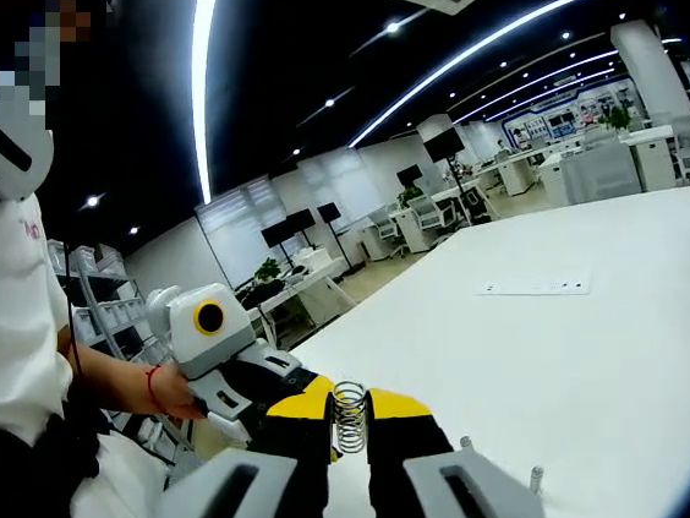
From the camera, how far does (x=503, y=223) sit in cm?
96.7

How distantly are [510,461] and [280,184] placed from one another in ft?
17.465

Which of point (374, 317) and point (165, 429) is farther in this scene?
point (165, 429)

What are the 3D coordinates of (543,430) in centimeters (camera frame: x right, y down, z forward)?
(22.6, 19.2, 17.6)

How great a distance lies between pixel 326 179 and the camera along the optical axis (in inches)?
210.15

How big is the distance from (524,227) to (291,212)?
15.082ft

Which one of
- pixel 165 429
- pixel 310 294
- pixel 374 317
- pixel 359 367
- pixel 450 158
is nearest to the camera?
pixel 359 367

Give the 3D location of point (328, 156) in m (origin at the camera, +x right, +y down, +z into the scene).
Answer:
(-0.375, -2.303, 5.446)

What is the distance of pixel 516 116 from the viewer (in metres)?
5.186

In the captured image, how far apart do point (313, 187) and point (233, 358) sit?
17.363ft

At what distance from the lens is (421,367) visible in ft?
1.402

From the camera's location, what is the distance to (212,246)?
14.157 feet

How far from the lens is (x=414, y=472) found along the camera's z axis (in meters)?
0.046

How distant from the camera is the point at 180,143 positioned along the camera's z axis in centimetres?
257.1

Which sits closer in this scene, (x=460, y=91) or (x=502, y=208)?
(x=502, y=208)

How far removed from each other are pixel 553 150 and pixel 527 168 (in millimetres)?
923

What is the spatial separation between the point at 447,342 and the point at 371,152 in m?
6.083

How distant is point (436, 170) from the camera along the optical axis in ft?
18.682

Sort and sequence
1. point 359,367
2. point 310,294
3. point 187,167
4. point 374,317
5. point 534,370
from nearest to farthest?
point 534,370
point 359,367
point 374,317
point 310,294
point 187,167

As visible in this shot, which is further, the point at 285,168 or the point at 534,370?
the point at 285,168

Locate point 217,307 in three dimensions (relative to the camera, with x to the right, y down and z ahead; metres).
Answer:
(-0.102, 0.038, 0.186)

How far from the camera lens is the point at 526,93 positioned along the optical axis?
457.1 cm

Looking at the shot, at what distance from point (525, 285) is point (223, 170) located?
182.86 inches
